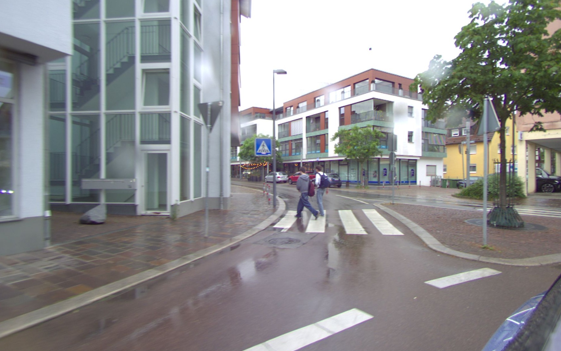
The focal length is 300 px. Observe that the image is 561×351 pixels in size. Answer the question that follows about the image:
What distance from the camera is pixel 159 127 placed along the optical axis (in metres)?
12.7

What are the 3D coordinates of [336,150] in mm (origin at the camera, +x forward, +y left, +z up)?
(29691, -5647, 2434)

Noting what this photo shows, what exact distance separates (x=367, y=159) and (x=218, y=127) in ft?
85.4

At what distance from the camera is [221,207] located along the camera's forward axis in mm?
12072

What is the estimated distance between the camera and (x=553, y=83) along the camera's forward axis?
7.79 m

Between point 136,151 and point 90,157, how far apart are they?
4.43 m

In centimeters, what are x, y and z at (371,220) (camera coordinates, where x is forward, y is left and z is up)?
(960, -292, -138)

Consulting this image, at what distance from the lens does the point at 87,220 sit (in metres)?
8.00

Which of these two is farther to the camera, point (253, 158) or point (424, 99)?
point (253, 158)

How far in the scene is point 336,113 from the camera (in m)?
36.6

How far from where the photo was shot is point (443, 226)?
7872mm

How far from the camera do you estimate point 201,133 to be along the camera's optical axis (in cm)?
1214

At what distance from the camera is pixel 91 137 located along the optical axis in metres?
12.5

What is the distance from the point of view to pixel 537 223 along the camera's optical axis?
27.4 feet

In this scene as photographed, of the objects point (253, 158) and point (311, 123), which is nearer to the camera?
point (311, 123)

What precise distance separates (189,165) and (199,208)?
1.84 metres

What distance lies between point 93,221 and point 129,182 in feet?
6.19

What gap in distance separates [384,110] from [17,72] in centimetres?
3204

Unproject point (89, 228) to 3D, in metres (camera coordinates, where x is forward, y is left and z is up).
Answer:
(7.35, 4.77, -1.27)

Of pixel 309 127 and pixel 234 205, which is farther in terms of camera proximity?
pixel 309 127

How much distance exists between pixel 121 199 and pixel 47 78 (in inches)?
244

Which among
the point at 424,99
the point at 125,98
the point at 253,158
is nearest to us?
the point at 424,99

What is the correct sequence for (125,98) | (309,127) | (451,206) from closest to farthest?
(125,98) → (451,206) → (309,127)
